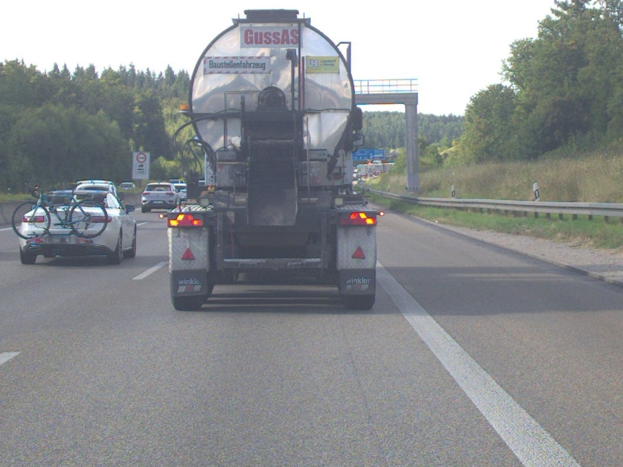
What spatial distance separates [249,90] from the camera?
21.1 meters

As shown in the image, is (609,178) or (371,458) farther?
(609,178)

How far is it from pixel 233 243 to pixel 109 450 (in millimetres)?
14193

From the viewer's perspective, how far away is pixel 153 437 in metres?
10.8

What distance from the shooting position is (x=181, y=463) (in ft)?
32.0

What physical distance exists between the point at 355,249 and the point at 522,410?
341 inches

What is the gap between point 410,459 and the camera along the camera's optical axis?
9966 millimetres

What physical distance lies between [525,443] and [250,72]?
1129 cm

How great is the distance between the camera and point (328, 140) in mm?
21178

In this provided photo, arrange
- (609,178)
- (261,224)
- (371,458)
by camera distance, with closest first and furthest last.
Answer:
(371,458) → (261,224) → (609,178)

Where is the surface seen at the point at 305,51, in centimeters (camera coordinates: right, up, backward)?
(-7, 211, -2092)

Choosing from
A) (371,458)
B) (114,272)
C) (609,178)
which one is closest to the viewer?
(371,458)

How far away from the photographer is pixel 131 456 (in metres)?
9.95

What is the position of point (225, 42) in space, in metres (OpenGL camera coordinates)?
(-1.01, 2.24, -21.10)

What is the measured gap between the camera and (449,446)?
34.2 feet

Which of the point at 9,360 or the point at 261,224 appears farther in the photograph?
the point at 261,224

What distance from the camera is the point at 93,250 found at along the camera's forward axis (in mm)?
31629

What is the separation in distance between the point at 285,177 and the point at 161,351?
17.2 ft

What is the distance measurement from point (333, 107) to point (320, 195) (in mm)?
1094

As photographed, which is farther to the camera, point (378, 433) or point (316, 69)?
point (316, 69)

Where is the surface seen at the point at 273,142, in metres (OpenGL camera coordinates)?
(-0.45, 1.06, -20.96)

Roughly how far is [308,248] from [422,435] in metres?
9.85

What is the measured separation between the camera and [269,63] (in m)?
21.1
